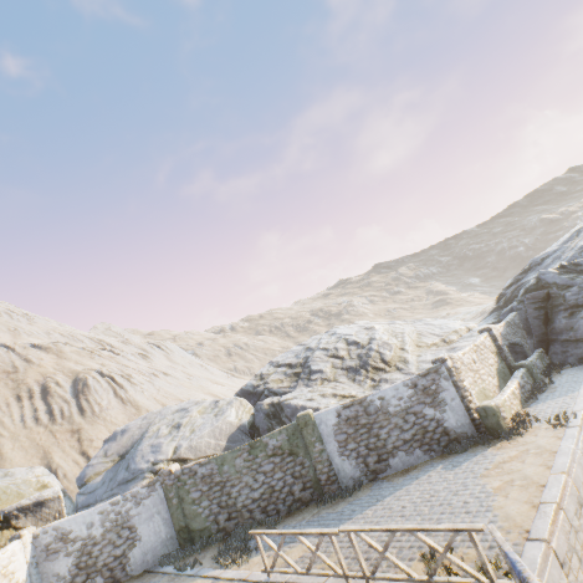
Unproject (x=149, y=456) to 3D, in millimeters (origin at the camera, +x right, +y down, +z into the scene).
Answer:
(-6802, 7890, 19285)

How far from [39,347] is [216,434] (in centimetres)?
4831

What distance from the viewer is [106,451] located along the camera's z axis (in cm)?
2265

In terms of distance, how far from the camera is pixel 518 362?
19.8 m

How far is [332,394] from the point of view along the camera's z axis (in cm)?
2007

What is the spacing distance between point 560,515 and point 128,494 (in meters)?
15.2

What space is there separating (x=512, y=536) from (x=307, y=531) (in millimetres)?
4589

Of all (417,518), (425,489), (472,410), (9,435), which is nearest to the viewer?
(417,518)

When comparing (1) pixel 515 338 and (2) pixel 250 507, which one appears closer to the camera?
(2) pixel 250 507

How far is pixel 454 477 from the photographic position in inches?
514

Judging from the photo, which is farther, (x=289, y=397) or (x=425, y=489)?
(x=289, y=397)

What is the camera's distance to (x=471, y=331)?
27195 millimetres

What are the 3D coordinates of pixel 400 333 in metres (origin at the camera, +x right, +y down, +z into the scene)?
(7.58, 2.94, 28.20)

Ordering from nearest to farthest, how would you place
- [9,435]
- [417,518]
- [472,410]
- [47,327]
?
1. [417,518]
2. [472,410]
3. [9,435]
4. [47,327]

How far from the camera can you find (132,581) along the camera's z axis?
1573 cm

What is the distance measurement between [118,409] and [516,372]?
3867 cm

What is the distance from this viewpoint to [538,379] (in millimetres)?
19344

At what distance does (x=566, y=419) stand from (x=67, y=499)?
81.2 feet

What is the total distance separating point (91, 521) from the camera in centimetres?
1646

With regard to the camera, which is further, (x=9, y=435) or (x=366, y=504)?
(x=9, y=435)

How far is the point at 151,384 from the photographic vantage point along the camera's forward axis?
51.1m

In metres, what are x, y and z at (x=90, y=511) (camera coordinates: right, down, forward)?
(-8.25, 8.97, 16.53)

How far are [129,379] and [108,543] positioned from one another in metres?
35.8
